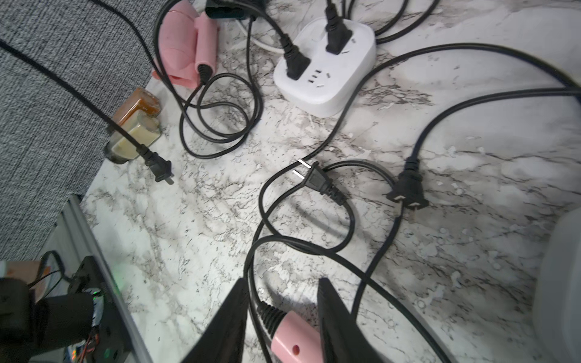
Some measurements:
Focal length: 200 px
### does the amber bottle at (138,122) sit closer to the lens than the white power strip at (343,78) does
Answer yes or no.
no

